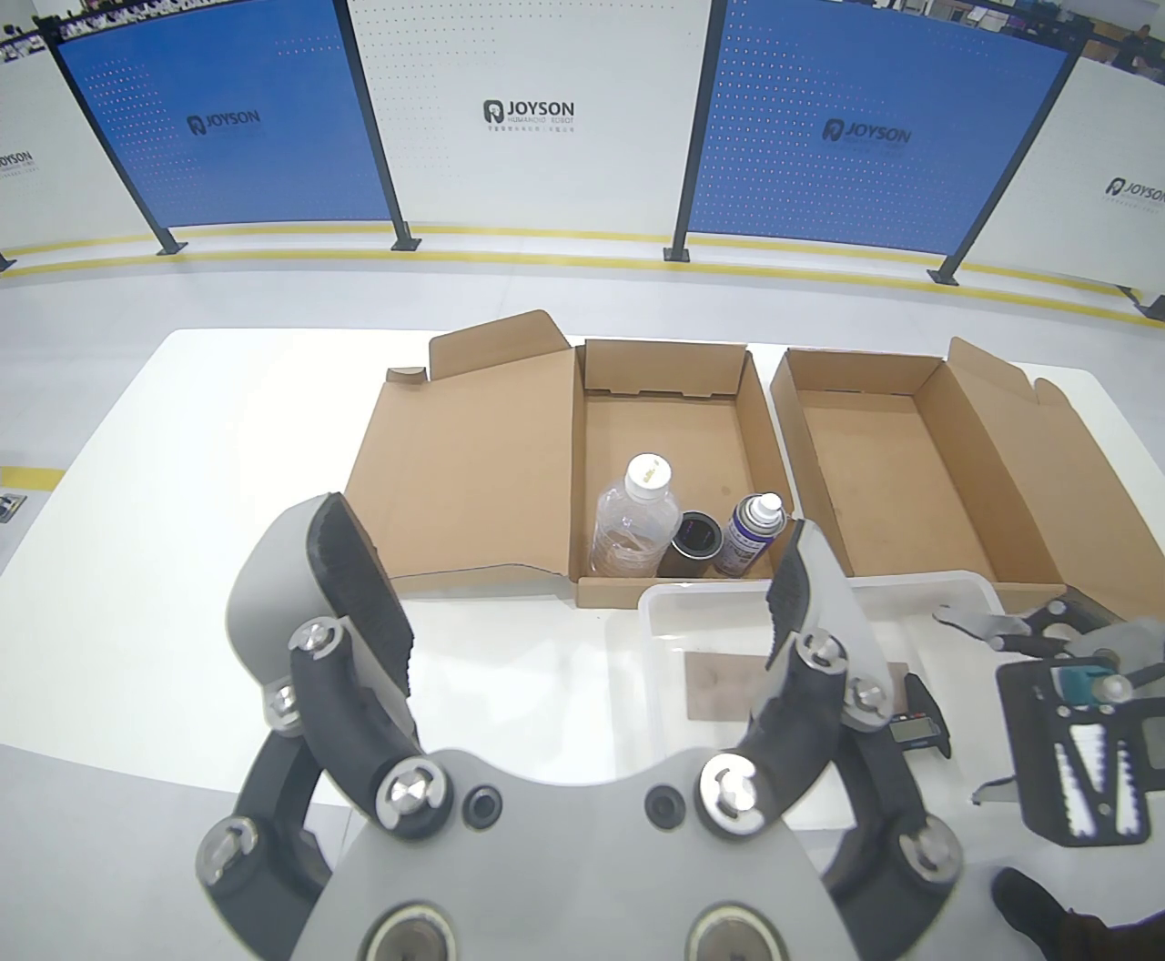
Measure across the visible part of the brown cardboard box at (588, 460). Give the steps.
Actual size ≈ 49.4 cm
Endpoints: (363, 442), (785, 477)
Size in pixels = √((785 − 363)² + (477 − 442)²) = 423 px
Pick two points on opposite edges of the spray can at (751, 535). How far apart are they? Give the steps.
Actual size ≈ 4.0 cm
Endpoints: (731, 518), (766, 548)
Size in pixels = √((766 − 731)² + (548 − 518)²) = 46 px
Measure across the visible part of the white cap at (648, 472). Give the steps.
Actual size ≈ 3.4 cm
Endpoints: (641, 502), (653, 454)
Size in pixels = √((653 − 641)² + (502 − 454)²) = 49 px
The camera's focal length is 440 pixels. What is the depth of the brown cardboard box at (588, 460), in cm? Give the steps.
Distance = focal length × actual size / size in pixels = 440 × 49.4 / 423 = 51.4 cm
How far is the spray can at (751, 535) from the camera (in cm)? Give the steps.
Distance = focal length × actual size / size in pixels = 440 × 4.0 / 46 = 38.3 cm
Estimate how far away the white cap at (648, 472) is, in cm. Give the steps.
Distance = focal length × actual size / size in pixels = 440 × 3.4 / 49 = 30.5 cm
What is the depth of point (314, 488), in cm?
50.8
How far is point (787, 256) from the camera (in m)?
2.262
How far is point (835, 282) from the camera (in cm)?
218.5
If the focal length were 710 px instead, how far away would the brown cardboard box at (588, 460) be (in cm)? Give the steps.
Distance = focal length × actual size / size in pixels = 710 × 49.4 / 423 = 82.9 cm
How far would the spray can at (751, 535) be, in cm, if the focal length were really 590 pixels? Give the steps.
Distance = focal length × actual size / size in pixels = 590 × 4.0 / 46 = 51.3 cm
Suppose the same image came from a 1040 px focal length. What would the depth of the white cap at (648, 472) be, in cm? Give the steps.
Distance = focal length × actual size / size in pixels = 1040 × 3.4 / 49 = 72.2 cm
